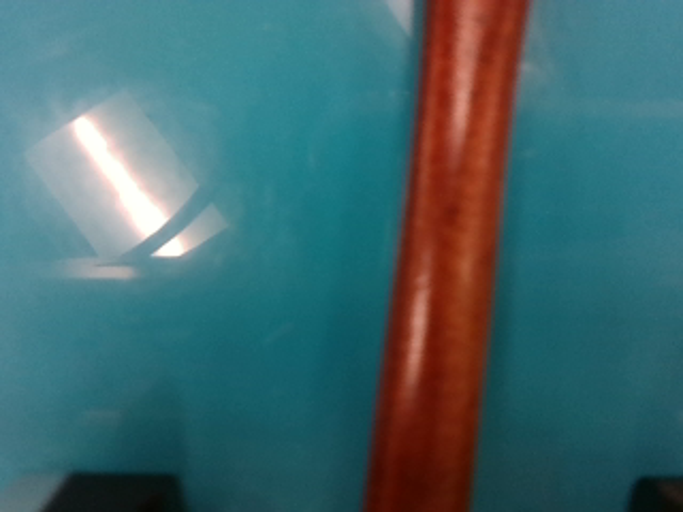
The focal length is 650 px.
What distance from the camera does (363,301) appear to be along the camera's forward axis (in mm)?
64

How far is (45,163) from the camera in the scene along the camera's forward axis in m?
0.064

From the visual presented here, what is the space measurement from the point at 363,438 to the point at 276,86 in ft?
0.117

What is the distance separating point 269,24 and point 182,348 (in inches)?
1.29

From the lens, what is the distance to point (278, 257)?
6.4 centimetres

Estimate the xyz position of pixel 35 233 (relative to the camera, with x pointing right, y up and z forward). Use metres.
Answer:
(-0.031, 0.002, 0.065)

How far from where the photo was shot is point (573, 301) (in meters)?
0.064

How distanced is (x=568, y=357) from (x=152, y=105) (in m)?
0.047

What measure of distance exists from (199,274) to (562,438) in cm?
4.0

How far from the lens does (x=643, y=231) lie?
63 millimetres

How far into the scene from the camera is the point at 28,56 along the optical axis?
2.48 inches

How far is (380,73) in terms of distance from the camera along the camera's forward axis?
6.3cm

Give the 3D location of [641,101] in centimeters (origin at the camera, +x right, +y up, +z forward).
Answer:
(2.8, 1.5, 6.3)

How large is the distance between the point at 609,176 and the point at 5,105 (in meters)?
0.059

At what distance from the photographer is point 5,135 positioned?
0.064 metres

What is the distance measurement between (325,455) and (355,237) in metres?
0.022

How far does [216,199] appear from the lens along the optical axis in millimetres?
64

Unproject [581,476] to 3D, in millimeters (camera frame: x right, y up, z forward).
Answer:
(23, -22, 66)
